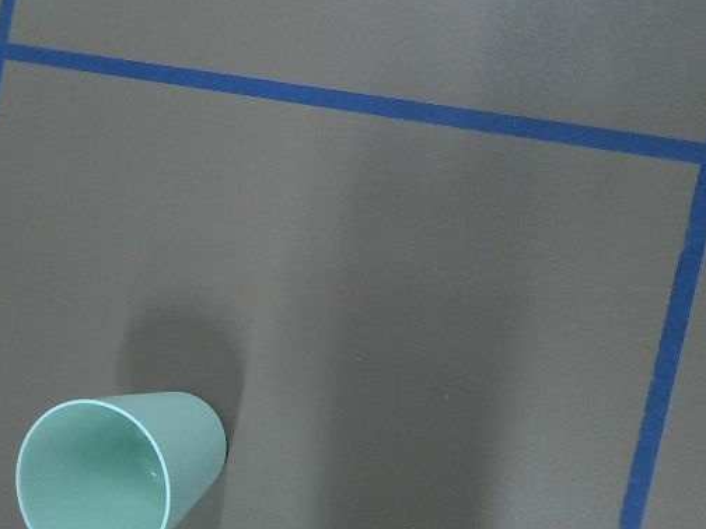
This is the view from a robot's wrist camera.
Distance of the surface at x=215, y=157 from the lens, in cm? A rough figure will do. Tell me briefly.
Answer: The estimated depth of the surface at x=215, y=157 from the camera is 36 centimeters.
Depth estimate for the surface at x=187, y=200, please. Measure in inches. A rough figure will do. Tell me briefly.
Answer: Along the camera's viewing axis, the surface at x=187, y=200 is 14 inches out.
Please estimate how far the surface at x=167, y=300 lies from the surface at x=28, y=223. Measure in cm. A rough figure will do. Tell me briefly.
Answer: The estimated distance from the surface at x=28, y=223 to the surface at x=167, y=300 is 10 centimeters.
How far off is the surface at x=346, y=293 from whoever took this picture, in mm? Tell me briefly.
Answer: The distance between the lens and the surface at x=346, y=293 is 344 millimeters.
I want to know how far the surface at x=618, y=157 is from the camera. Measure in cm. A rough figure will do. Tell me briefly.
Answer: In camera coordinates, the surface at x=618, y=157 has a depth of 32 centimeters.
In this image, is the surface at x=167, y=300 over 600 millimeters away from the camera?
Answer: No.
